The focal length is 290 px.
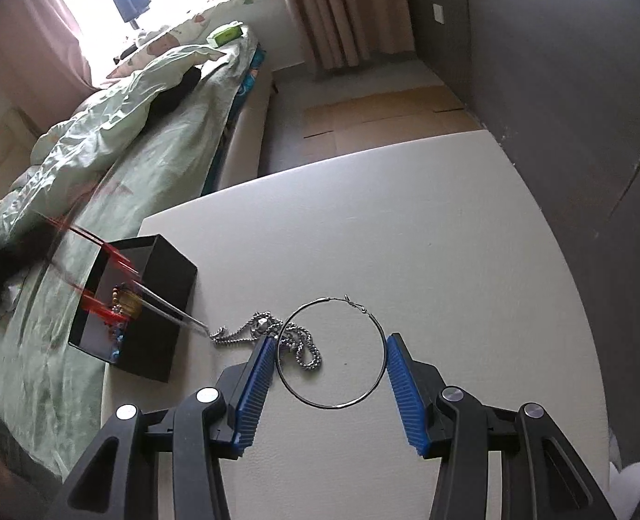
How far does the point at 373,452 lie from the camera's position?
142 mm

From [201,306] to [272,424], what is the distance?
0.400 feet

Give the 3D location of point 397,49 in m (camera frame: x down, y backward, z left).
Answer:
(-1.146, -1.196, -0.405)

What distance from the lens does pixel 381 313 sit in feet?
0.62

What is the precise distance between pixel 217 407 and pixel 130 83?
1.31 meters

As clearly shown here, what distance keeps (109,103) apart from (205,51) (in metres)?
0.59

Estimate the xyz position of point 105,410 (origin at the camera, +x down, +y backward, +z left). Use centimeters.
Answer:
(15.4, -20.4, 22.8)

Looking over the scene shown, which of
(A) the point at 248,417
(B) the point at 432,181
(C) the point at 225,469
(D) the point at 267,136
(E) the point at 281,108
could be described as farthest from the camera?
(E) the point at 281,108

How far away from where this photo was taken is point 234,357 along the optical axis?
203mm

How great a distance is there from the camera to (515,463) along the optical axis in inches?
1.81

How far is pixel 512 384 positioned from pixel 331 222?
0.610ft

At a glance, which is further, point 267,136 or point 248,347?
point 267,136

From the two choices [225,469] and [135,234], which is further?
[135,234]

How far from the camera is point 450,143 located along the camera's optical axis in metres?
0.25

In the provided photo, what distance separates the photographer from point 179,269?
236mm

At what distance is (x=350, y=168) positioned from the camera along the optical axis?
0.878ft

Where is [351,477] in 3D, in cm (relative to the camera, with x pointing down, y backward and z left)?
(13.3, -13.7, -1.8)

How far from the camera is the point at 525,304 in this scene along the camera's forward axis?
0.15 meters

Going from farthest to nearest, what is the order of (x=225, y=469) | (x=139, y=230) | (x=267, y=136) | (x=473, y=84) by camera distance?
(x=267, y=136) > (x=473, y=84) > (x=139, y=230) > (x=225, y=469)

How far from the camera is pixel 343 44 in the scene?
3.761ft

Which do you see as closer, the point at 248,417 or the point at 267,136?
the point at 248,417

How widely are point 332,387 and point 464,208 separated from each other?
0.17 metres

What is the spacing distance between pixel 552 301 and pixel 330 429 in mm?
174
